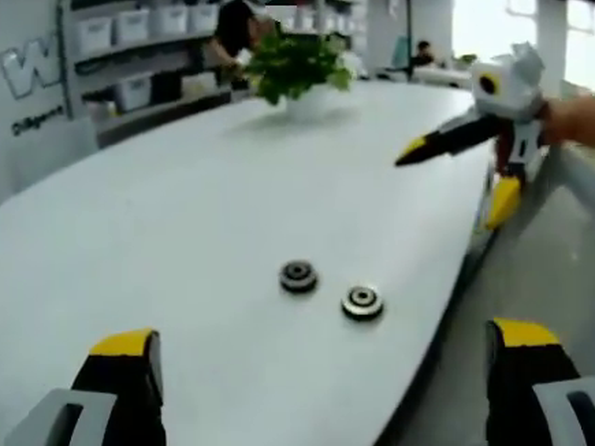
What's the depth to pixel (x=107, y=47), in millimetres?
1000 millimetres
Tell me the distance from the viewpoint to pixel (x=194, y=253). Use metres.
0.316 metres
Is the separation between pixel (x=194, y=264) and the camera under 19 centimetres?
no
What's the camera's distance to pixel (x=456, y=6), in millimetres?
2892 millimetres
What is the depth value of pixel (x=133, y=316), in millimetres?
237 millimetres
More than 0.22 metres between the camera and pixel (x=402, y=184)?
yes
